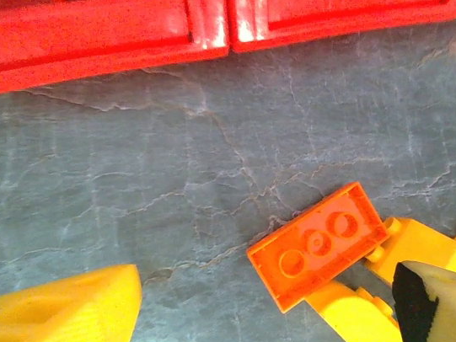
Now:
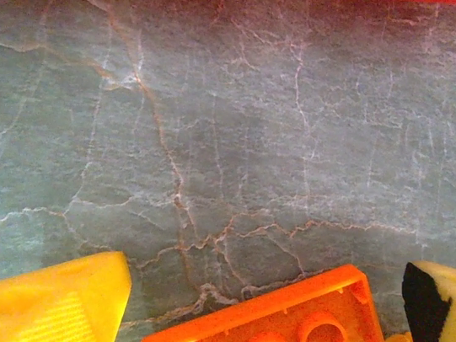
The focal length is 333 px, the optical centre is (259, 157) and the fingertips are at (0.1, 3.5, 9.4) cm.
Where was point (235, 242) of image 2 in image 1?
[281, 187]
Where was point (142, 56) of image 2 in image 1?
[204, 95]
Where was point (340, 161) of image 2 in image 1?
[328, 128]
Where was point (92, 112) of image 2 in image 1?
[184, 133]
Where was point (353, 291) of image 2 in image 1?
[355, 195]
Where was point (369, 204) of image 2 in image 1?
[351, 148]
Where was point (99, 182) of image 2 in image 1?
[197, 171]
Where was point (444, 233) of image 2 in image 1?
[399, 155]
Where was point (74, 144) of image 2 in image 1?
[179, 153]
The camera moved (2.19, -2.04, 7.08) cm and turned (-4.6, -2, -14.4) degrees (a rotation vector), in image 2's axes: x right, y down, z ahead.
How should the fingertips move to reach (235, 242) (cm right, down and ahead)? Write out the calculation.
In image 1: (281, 187)
Lens distortion: small
With the camera's turn undone = (281, 187) rotated by (4.6, 2, 14.4) degrees = (288, 166)
Parallax in y = 166 − 242 = -76 px
Pixels from centre = 166 − 157 = 9 px
Depth = (focal length × move down − pixels from centre × move ahead) ÷ parallax = (333 × (-2.04) − 9 × 7.08) ÷ (-76) = (-679.32 − 63.72) ÷ (-76) = -743.04 ÷ (-76) = 9.8 cm
Right of the camera = (x − centre x) × depth ÷ focal length = (235 − 259) × 9.8 ÷ 333 = -0.7 cm
Down from the camera = (y − centre y) × depth ÷ focal length = (242 − 157) × 9.8 ÷ 333 = 2.5 cm
From the fingertips = (right, down, depth) − fingertips = (-0.7, 2.5, 9.8) − (0.1, 3.5, 9.4) = (-0.8, -1.0, 0.4) cm
If I closed now, would that point be between the fingertips? maybe
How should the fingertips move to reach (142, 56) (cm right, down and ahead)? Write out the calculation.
In image 1: (204, 95)
Lens distortion: small
With the camera's turn undone = (204, 95) rotated by (4.6, 2, 14.4) degrees = (236, 57)
Parallax in x = 236 − 142 = 94 px
Pixels from centre = 236 − 259 = -23 px
Depth = (focal length × move right − pixels from centre × move ahead) ÷ parallax = (333 × 2.19 − (-23) × 7.08) ÷ 94 = (729.27 − (-162.84)) ÷ 94 = 892.11 ÷ 94 = 9.5 cm
Right of the camera = (x − centre x) × depth ÷ focal length = (142 − 259) × 9.5 ÷ 333 = -3.3 cm
Down from the camera = (y − centre y) × depth ÷ focal length = (56 − 157) × 9.5 ÷ 333 = -2.9 cm
From the fingertips = (right, down, depth) − fingertips = (-3.3, -2.9, 9.5) − (0.1, 3.5, 9.4) = (-3.4, -6.4, 0.1) cm
If I closed now, would that point be between the fingertips? no
